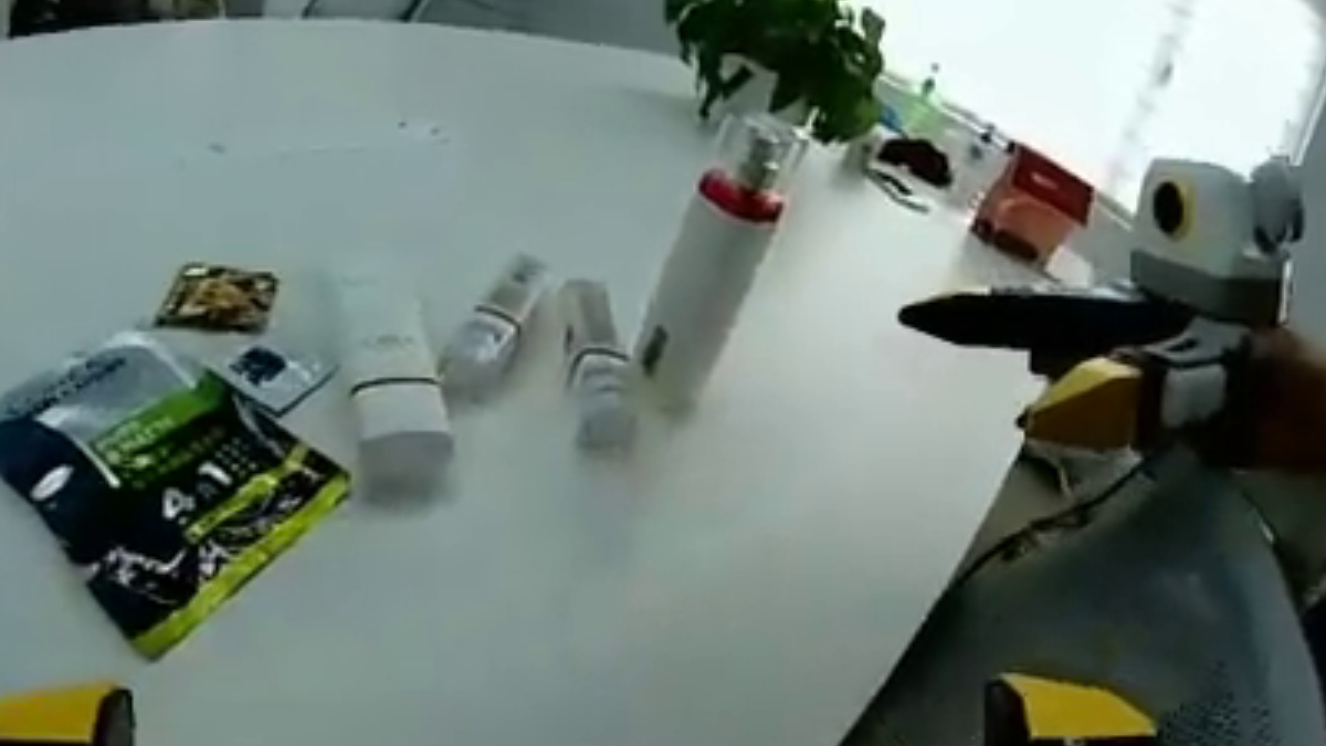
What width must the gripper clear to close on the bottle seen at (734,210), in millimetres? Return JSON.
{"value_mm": 43}
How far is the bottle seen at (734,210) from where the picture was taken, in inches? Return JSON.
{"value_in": 13.1}
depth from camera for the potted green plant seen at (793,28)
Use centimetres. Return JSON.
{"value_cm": 90.6}
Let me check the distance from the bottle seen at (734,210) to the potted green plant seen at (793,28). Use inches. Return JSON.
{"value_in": 30.1}
